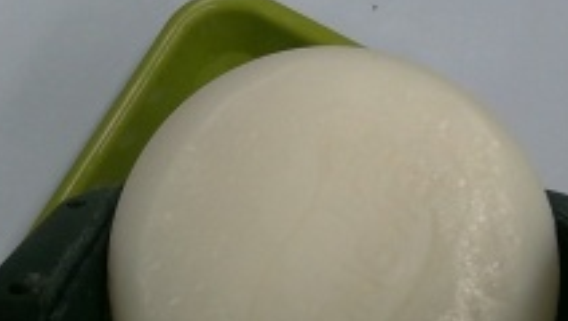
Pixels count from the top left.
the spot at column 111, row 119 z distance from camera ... 0.16m.
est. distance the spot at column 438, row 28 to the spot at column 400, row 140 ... 0.14m.
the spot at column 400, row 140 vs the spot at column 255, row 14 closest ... The spot at column 400, row 140.
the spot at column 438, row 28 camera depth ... 0.21m.
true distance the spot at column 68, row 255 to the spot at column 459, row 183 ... 0.05m.
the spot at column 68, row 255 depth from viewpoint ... 0.07m.
